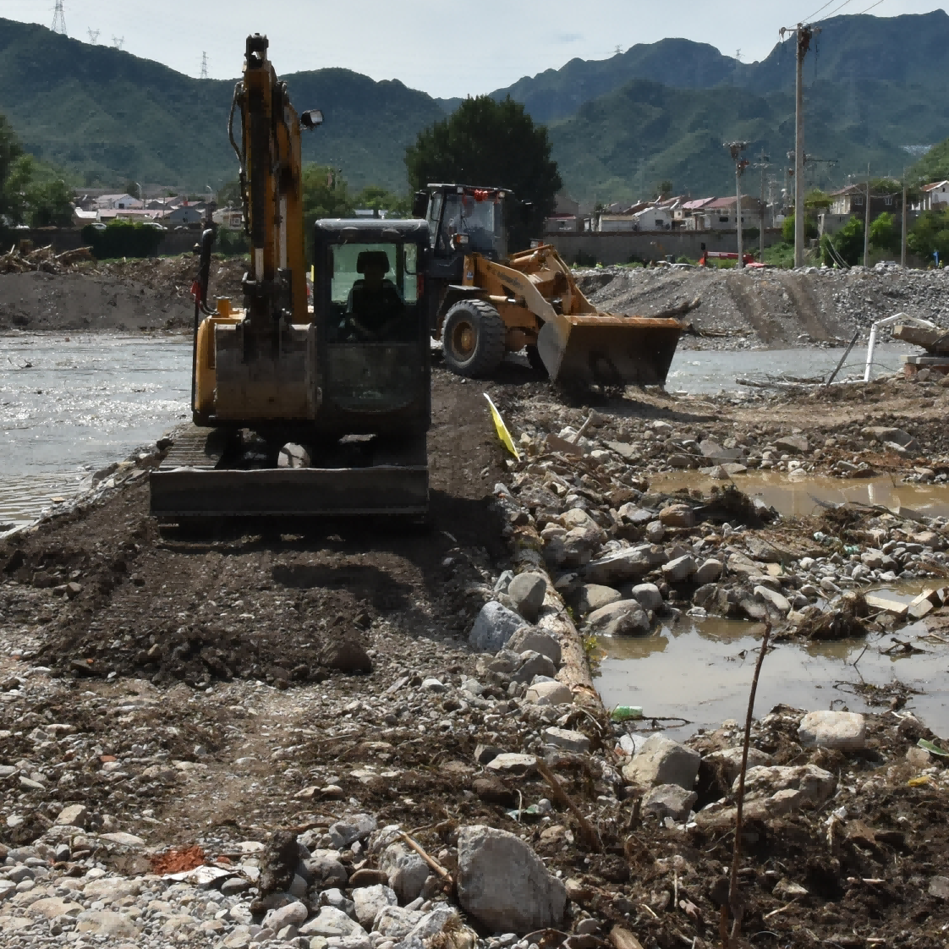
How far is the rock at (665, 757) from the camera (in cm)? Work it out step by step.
Endpoints: (621, 767), (699, 767)
True size ≈ 33.2 cm
Size in pixels = 699 - 621 = 78 px
Focal length ≈ 1460 px
Distance from the camera = focal length * true size / size in pixels = 1460 * 33.2 / 78 = 621.4 cm
